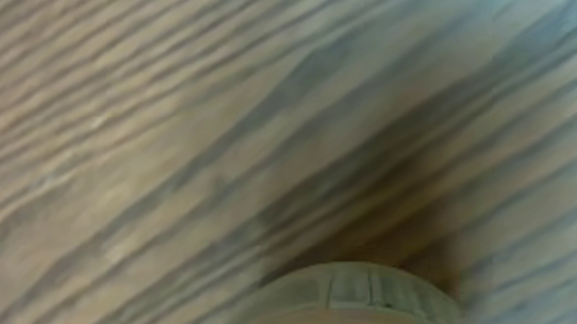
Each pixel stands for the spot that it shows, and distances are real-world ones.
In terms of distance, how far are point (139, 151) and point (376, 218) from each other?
6.7 centimetres

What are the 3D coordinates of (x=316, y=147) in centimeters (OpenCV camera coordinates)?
(0.8, -0.3, 16.9)

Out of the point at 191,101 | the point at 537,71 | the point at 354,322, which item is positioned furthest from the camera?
the point at 191,101

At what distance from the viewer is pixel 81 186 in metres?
0.188

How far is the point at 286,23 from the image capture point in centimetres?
16.6

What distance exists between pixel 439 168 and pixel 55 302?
119 mm

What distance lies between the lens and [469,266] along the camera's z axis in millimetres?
162

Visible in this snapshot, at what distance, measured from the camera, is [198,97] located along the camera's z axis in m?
0.175

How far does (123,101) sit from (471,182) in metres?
0.094

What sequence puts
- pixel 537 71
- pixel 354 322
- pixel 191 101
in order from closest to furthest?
pixel 354 322 < pixel 537 71 < pixel 191 101

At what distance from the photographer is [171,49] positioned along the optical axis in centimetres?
17.6

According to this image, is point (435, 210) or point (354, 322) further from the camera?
point (435, 210)

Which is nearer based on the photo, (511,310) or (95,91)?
(511,310)

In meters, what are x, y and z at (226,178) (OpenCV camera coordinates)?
(-0.016, 0.005, 0.176)

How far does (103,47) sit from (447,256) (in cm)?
10.5

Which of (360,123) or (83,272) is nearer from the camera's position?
(360,123)

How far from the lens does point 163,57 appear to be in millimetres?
176

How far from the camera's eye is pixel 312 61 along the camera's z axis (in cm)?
16.6

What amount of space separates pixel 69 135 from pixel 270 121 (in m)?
0.058

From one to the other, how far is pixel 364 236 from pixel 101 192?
74 mm

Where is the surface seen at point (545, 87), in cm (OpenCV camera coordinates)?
(6.1, -1.8, 15.1)

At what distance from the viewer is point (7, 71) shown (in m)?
0.189

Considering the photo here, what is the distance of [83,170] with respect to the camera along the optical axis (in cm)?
18.8
